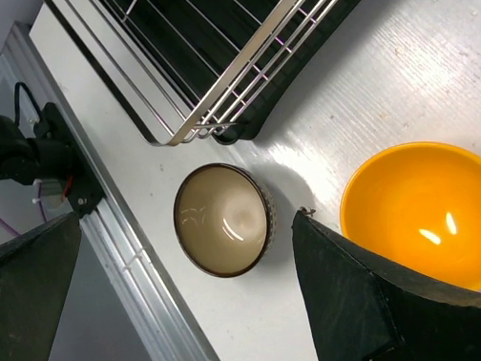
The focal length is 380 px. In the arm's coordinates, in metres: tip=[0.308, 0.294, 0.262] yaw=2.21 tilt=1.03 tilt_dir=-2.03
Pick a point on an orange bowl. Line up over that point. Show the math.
Orange bowl: pixel (417, 205)
Where the gripper would land: (336, 197)
Error right in the image ≈ 0.052 m
Error up in the image ≈ -0.007 m
Image right, in the arm's axes = (cos(yaw), sin(yaw)) = (cos(2.21), sin(2.21)) = (-0.597, 0.803)
Image up, in the arm's axes = (-sin(yaw), cos(yaw)) = (-0.803, -0.597)
Move = error right × image right + error up × image up = 0.052 × (-0.597, 0.803) + (-0.007) × (-0.803, -0.597) = (-0.025, 0.046) m
New position = tip + move = (0.308, 0.294) + (-0.025, 0.046) = (0.283, 0.340) m
Distance to move = √((-0.025)² + 0.046²) = 0.052 m
Already lined up (within 0.02 m)? 0.052 ≥ 0.02, so no
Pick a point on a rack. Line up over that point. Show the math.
Rack: pixel (226, 24)
Where the gripper would land: (336, 197)
Error right in the image ≈ -0.118 m
Error up in the image ≈ 0.173 m
Image right, in the arm's axes = (cos(yaw), sin(yaw)) = (cos(2.21), sin(2.21)) = (-0.597, 0.803)
Image up, in the arm's axes = (-sin(yaw), cos(yaw)) = (-0.803, -0.597)
Move = error right × image right + error up × image up = -0.118 × (-0.597, 0.803) + 0.173 × (-0.803, -0.597) = (-0.068, -0.198) m
New position = tip + move = (0.308, 0.294) + (-0.068, -0.198) = (0.240, 0.096) m
Distance to move = √((-0.068)² + (-0.198)²) = 0.209 m
Already lined up (within 0.02 m)? 0.209 ≥ 0.02, so no
